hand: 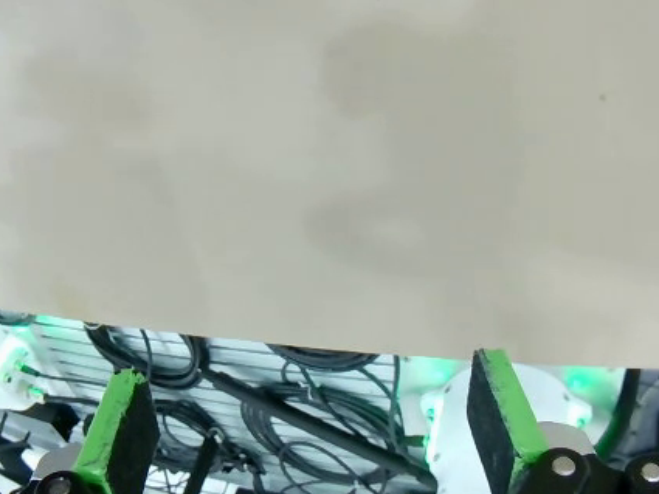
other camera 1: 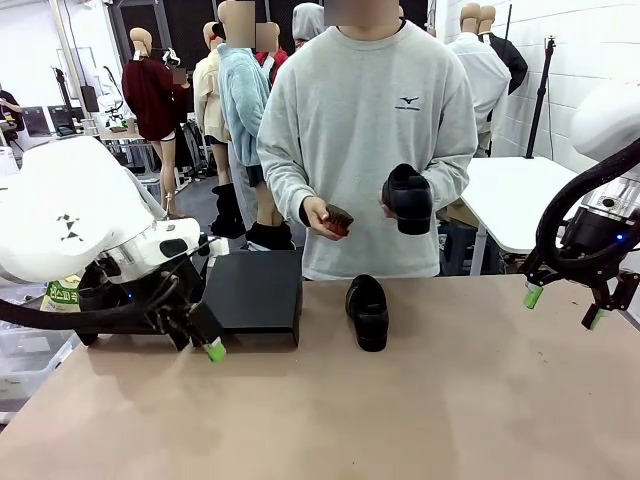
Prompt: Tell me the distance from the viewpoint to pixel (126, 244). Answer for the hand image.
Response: 0.389 m.

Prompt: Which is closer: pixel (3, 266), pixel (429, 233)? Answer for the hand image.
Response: Pixel (429, 233).

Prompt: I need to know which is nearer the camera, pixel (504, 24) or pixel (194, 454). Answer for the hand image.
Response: Pixel (504, 24).

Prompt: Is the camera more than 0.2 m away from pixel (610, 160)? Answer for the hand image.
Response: Yes.

